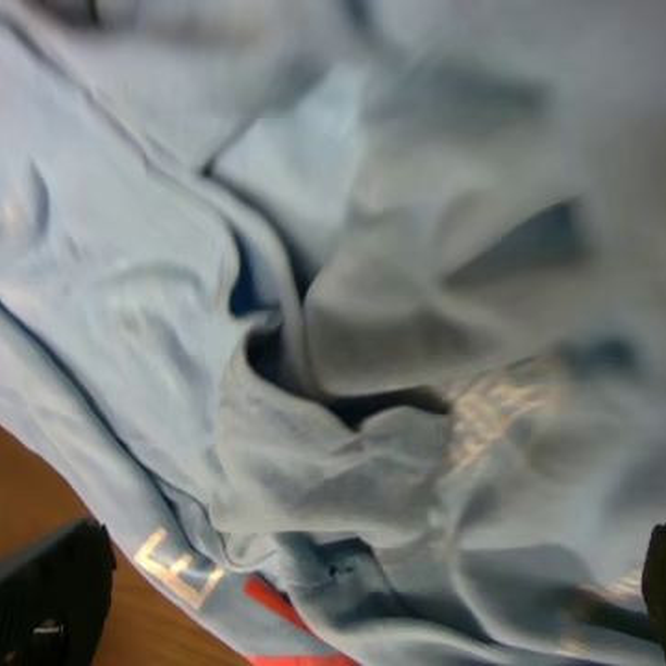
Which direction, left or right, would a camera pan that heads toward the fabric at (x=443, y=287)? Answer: right
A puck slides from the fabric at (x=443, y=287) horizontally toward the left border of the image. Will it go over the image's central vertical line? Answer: yes
